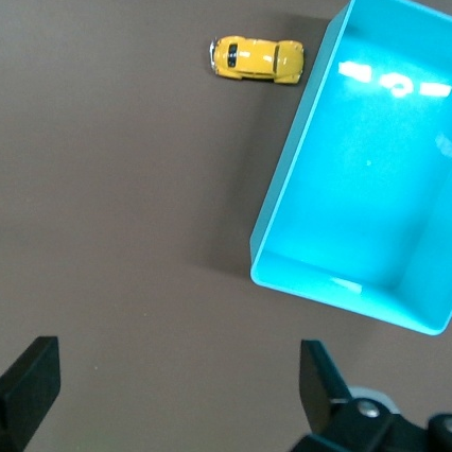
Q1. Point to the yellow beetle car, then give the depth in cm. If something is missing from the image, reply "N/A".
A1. <257, 61>, 46.5 centimetres

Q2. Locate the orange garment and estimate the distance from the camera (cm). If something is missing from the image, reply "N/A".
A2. N/A

